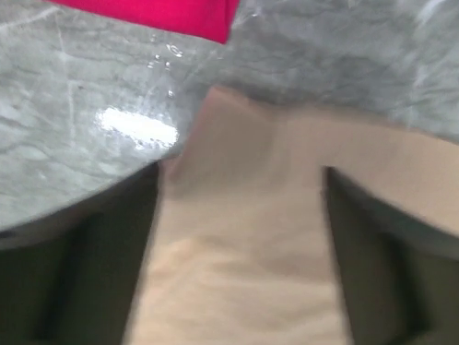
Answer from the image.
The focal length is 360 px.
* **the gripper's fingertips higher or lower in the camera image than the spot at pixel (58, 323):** higher
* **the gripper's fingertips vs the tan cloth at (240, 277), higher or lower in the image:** higher
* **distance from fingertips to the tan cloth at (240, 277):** 9 cm
